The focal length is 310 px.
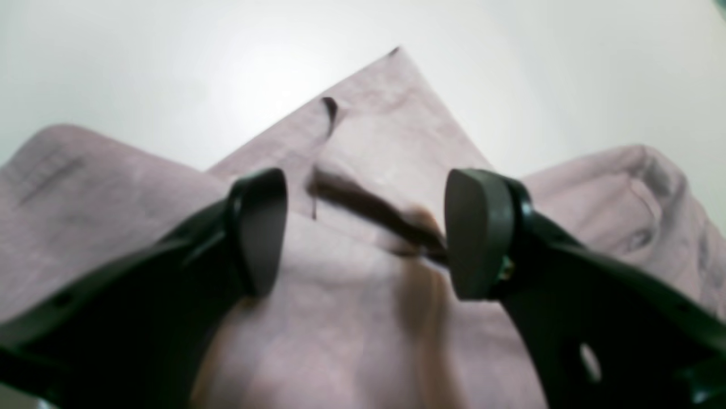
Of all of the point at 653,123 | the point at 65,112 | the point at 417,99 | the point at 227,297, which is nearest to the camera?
the point at 227,297

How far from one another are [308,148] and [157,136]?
0.208 ft

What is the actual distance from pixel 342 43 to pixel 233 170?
0.284 feet

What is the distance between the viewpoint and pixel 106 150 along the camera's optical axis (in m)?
0.121

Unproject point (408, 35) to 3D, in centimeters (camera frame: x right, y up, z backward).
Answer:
(2.2, 9.8, -17.5)

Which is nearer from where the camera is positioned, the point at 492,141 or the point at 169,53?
the point at 169,53

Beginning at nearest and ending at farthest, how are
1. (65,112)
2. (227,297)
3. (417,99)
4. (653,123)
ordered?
(227,297)
(65,112)
(417,99)
(653,123)

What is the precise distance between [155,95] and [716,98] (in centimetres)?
46.3

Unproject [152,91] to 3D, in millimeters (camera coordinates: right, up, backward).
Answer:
(-92, 50, -131)

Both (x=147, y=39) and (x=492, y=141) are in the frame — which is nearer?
(x=147, y=39)

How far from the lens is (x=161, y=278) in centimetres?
6.2

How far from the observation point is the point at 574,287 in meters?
0.065

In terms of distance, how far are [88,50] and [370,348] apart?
0.581 ft

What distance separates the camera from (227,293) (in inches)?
3.20

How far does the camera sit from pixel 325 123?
15.4cm

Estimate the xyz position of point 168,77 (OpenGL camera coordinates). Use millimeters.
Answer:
(-87, 57, -133)

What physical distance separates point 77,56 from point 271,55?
3.03 inches

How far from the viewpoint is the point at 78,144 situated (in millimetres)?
119

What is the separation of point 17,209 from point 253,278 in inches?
4.09

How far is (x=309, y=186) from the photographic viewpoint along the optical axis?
149 mm

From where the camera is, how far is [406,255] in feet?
0.529

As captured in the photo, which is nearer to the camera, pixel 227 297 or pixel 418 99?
pixel 227 297

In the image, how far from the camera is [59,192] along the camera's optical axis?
4.55 inches
